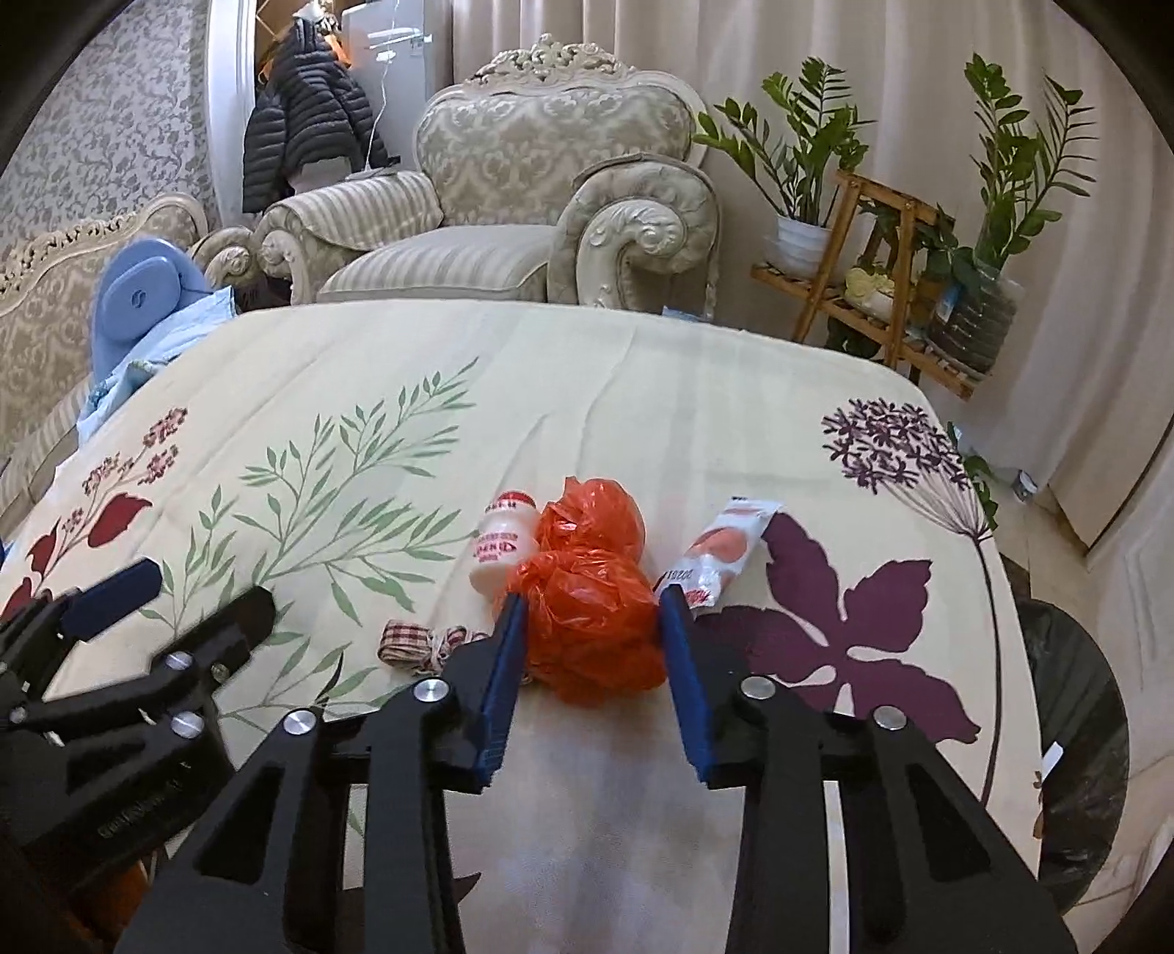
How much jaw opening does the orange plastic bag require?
Approx. 3.3 centimeters.
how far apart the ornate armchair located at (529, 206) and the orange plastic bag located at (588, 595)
Approx. 152.4 centimeters.
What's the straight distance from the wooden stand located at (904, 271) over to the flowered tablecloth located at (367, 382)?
Approx. 84.9 centimeters.
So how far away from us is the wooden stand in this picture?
Approx. 59.5 centimeters.
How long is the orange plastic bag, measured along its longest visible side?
Approx. 7.5 centimeters.
